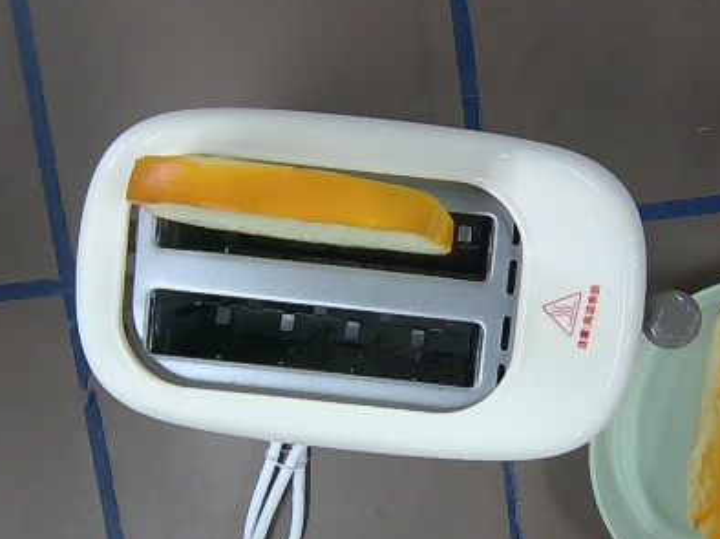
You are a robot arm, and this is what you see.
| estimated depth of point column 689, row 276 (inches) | 18.5 |
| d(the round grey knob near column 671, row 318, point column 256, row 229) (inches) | 6.6 |
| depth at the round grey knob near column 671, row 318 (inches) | 13.1 |
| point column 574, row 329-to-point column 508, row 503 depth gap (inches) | 7.2 |
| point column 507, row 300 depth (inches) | 12.7 |
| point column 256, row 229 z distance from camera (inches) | 11.9 |
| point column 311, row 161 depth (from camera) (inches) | 12.8 |
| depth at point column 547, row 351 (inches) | 12.5 |
